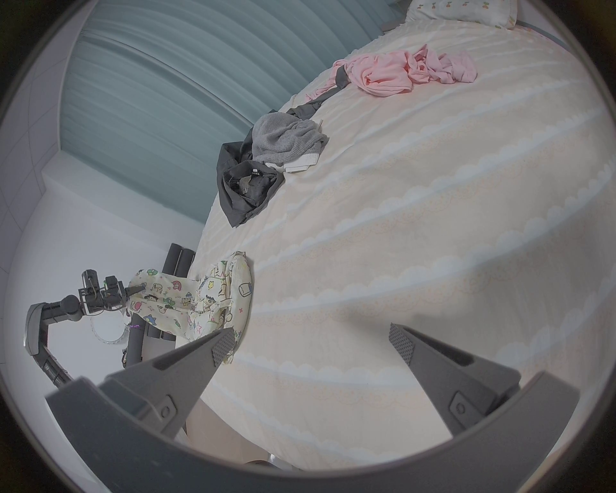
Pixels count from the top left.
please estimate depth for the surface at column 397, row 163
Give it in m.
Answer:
0.168
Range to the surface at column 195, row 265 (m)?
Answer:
0.718
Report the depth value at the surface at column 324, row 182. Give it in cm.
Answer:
24.2
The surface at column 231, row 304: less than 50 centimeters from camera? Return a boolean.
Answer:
true
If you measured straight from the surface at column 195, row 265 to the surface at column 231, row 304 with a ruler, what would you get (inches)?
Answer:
25.0
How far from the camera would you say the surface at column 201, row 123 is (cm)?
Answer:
112.8
